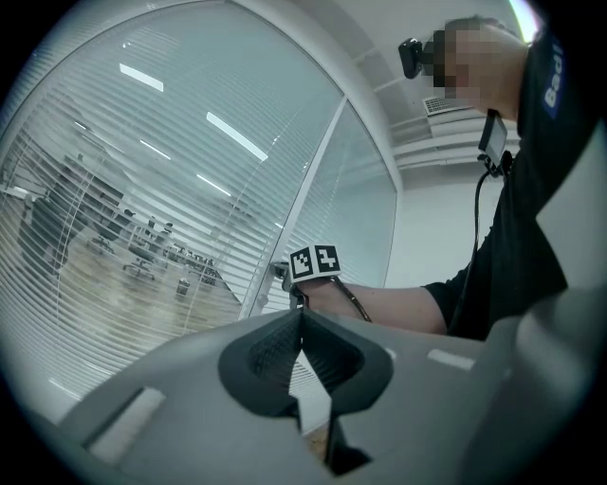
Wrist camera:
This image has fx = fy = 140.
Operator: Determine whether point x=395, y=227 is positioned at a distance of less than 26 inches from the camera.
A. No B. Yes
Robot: A. No
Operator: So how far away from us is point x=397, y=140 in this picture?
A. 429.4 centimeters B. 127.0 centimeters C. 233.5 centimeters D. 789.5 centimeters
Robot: B. 127.0 centimeters
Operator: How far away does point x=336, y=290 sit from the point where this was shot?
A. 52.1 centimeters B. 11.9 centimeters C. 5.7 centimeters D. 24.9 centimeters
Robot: D. 24.9 centimeters
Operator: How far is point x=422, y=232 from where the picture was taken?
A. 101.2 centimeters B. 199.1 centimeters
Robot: A. 101.2 centimeters
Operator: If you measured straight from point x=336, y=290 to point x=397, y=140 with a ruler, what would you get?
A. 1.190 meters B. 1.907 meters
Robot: B. 1.907 meters
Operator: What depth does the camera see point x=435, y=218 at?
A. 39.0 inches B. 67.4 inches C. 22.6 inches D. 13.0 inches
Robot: A. 39.0 inches
